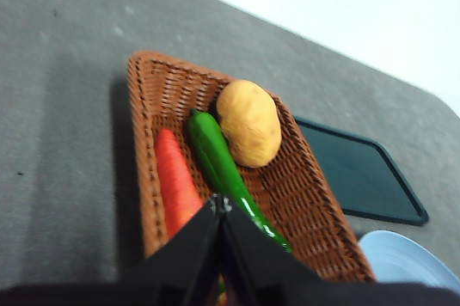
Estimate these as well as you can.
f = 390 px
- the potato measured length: 4 inches.
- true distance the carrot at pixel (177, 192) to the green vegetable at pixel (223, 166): 3 inches.
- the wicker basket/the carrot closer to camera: The carrot.
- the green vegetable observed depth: 14 inches.
